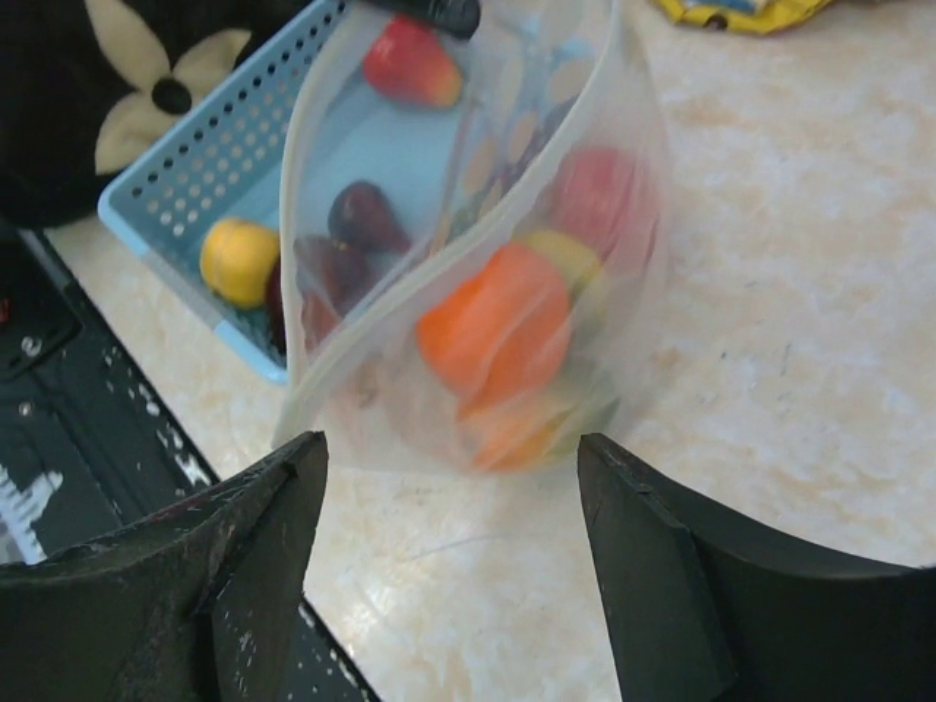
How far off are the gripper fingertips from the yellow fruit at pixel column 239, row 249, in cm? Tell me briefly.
Looks like 29.4 centimetres.

